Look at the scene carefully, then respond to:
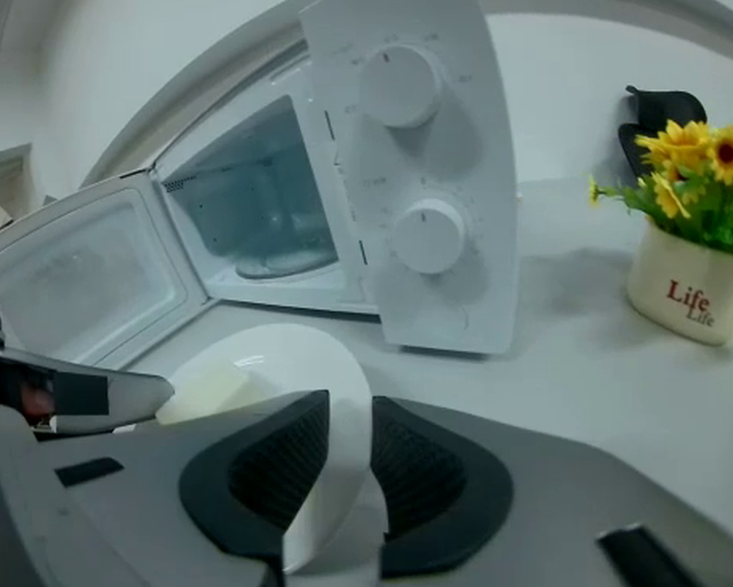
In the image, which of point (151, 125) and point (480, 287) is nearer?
point (480, 287)

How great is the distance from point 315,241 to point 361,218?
10.77 inches

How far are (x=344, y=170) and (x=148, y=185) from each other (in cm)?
34.4

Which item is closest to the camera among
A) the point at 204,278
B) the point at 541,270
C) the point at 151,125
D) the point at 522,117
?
the point at 541,270

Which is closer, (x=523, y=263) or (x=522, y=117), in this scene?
(x=523, y=263)

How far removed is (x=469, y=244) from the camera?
0.429ft

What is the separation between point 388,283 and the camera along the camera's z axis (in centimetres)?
16.9

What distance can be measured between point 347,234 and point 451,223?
106 millimetres

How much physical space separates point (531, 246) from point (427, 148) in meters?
0.302

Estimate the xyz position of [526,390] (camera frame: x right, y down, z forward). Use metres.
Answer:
(0.117, 0.072, 0.155)

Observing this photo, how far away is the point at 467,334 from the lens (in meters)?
0.166

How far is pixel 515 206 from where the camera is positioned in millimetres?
110

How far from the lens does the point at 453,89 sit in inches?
3.52

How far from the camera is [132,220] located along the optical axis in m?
0.254

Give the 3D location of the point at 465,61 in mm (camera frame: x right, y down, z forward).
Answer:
(48, -106, 80)

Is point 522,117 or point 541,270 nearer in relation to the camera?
point 541,270

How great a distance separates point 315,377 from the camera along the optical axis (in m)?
0.138

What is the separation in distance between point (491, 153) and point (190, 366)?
0.226 m

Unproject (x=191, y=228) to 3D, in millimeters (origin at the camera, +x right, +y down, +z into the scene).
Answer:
(-283, -102, 329)

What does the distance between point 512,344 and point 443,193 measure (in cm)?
14.9

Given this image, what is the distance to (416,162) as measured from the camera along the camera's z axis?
0.383 feet

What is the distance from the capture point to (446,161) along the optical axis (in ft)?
0.362

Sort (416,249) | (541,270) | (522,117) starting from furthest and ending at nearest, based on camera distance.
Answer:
(522,117), (541,270), (416,249)
